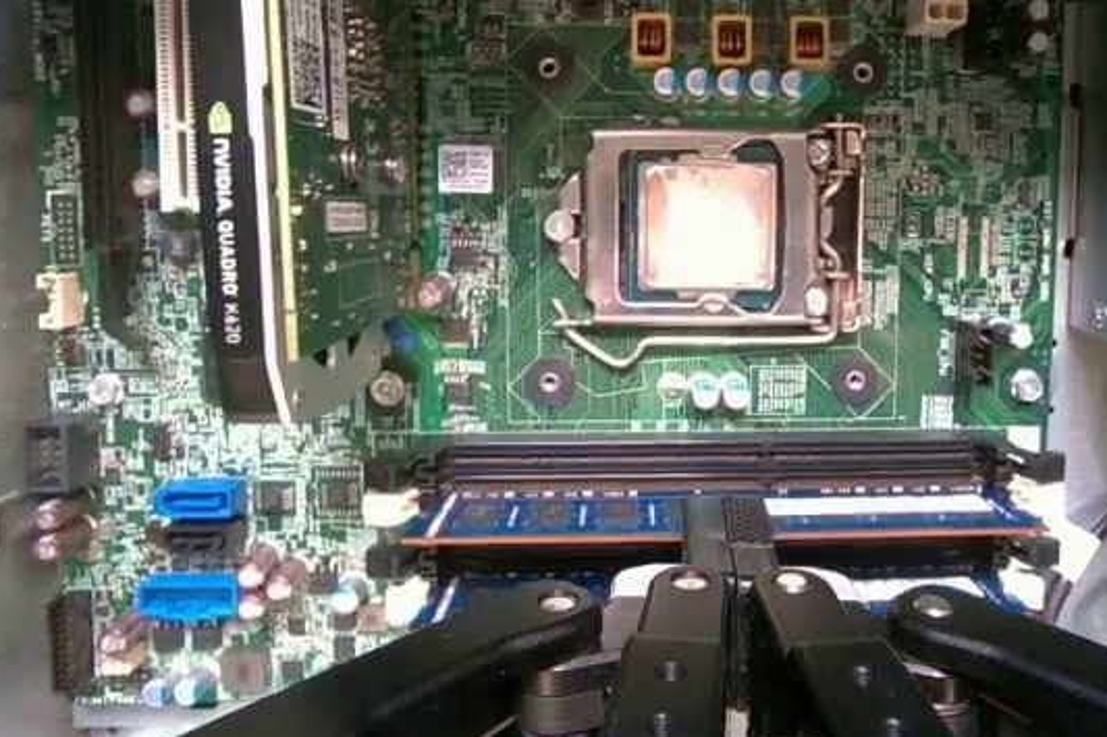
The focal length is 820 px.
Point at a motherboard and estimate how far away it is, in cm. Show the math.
Position in the image: (408, 42)
Endpoints: (42, 237), (1054, 237)
Span in the image = 1054 - 42 = 1012 px
Real span: about 24.3 cm
Depth = focal length * real span / span in the image = 820 * 24.3 / 1012 = 19.7 cm
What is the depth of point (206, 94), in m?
0.124
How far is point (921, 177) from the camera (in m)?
0.200
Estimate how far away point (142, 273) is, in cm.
19.2
